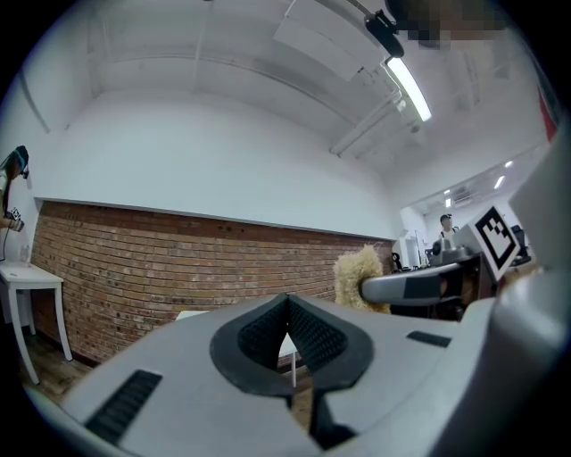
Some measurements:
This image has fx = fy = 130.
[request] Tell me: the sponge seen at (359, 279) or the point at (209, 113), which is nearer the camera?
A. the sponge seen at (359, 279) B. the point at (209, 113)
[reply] A
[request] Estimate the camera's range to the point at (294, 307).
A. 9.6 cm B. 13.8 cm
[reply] A
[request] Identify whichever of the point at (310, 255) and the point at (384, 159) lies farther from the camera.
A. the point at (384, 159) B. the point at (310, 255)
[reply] A
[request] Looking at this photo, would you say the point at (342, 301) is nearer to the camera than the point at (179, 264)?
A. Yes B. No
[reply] A
